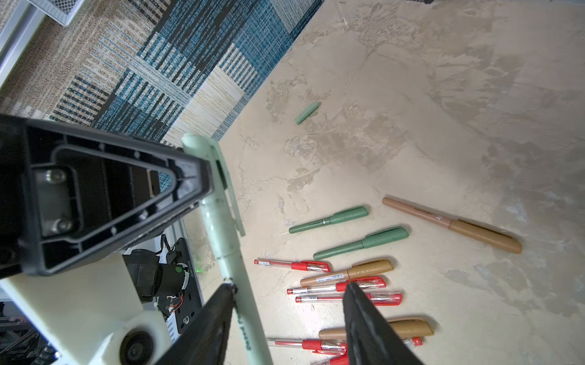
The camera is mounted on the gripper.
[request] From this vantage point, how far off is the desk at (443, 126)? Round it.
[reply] 0.29 m.
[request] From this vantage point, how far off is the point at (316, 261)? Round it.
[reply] 0.33 m.
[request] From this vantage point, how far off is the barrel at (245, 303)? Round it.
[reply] 0.10 m.
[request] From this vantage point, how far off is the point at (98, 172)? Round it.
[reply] 0.10 m.
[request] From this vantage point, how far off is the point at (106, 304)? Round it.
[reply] 0.12 m.
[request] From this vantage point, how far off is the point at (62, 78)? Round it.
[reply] 0.43 m.
